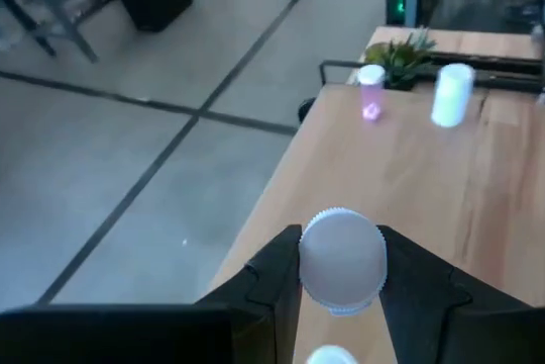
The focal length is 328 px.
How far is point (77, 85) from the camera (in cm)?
256.2
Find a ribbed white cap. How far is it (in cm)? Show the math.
Position in the image: (341, 264)
Opposite edges: (342, 208), (342, 315)
Size in pixels = 315 - 208 = 107 px
True size: about 2.9 cm
Depth = focal length * true size / size in pixels = 328 * 2.9 / 107 = 8.9 cm
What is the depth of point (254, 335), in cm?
4.2
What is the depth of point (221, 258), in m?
1.439
